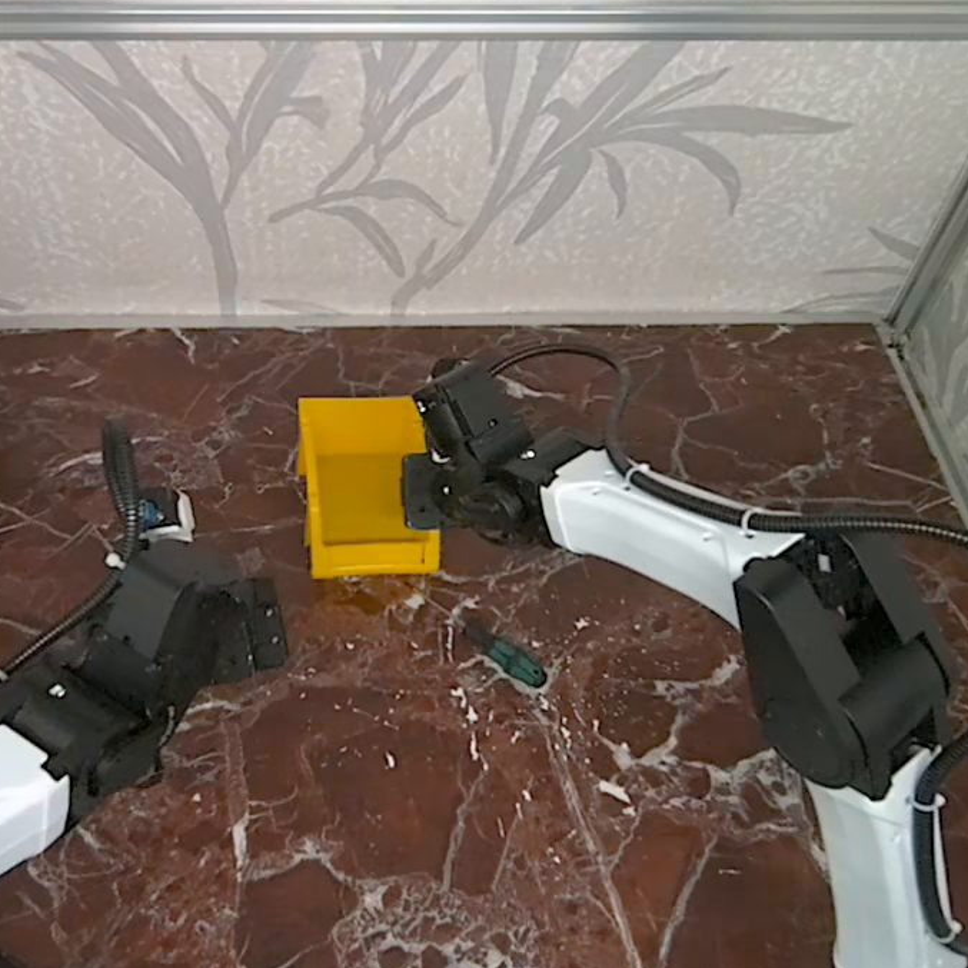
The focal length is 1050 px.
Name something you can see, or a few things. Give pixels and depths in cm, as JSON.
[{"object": "green black screwdriver", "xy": [521, 658], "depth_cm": 94.3}]
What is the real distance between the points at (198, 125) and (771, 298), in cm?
70.7
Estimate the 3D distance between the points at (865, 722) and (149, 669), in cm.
39.1
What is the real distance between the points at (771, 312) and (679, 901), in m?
0.72
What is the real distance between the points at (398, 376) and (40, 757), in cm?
70.8
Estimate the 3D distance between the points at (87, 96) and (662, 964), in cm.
92.2
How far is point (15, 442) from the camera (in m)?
1.13
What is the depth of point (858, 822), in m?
0.58
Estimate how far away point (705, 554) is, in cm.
59.8
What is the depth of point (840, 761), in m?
0.55
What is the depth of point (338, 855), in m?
0.86
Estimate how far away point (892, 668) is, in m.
0.56
